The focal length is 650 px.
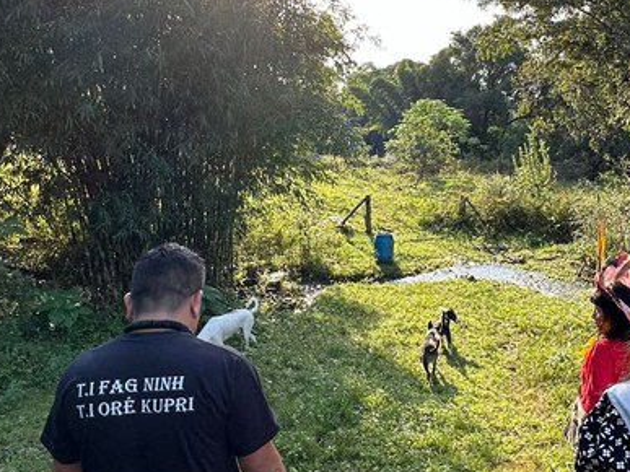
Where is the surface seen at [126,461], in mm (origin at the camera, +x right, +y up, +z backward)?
(-395, -483, -1508)

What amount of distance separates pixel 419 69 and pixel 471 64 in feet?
11.2

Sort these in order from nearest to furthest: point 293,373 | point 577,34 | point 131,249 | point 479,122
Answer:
point 293,373 → point 131,249 → point 577,34 → point 479,122

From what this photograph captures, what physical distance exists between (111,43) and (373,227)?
26.3 feet

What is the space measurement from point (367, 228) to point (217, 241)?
5.73 m

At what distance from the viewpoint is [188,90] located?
20.6 feet

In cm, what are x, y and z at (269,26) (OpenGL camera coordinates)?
(-41, 201, -628)

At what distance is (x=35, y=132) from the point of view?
618cm

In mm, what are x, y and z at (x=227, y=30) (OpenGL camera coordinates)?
(-766, 1870, -5990)

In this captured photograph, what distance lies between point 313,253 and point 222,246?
2650 millimetres

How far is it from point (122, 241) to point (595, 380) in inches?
209

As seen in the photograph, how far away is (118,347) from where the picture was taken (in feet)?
4.98

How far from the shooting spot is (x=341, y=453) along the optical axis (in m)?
3.80

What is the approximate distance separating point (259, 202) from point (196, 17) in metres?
2.61

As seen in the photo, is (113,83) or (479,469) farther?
(113,83)

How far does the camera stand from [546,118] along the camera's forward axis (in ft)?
43.0

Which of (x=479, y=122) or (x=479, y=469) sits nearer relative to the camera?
(x=479, y=469)

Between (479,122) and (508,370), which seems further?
(479,122)

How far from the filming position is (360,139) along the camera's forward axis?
756cm

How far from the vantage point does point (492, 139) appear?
89.3 ft

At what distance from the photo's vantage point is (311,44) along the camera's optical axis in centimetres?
670

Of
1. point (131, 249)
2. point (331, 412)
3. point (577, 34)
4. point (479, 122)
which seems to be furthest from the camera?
point (479, 122)

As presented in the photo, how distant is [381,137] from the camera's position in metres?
33.5
